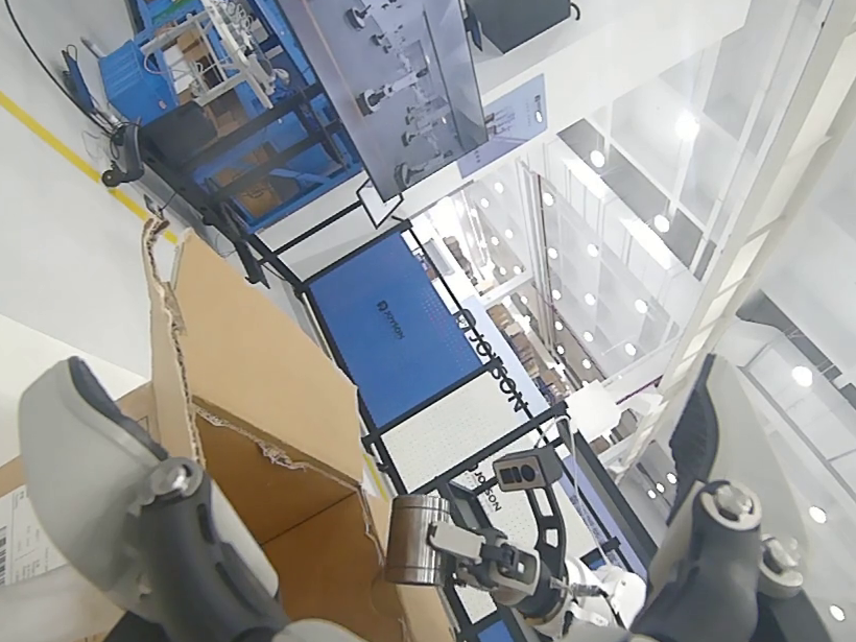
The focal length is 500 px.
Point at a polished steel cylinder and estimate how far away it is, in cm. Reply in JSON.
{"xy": [411, 562], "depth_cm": 42.4}
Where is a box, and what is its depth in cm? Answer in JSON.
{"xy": [244, 394], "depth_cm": 36.0}
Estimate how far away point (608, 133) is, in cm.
598.1
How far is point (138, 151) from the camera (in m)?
2.274
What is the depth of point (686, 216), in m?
5.754
